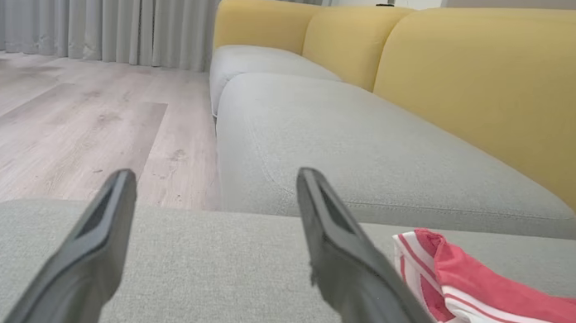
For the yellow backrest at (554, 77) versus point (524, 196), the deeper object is the yellow backrest at (554, 77).
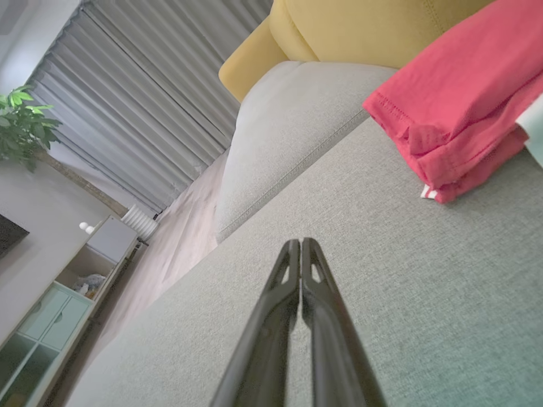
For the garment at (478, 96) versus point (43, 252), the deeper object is point (43, 252).
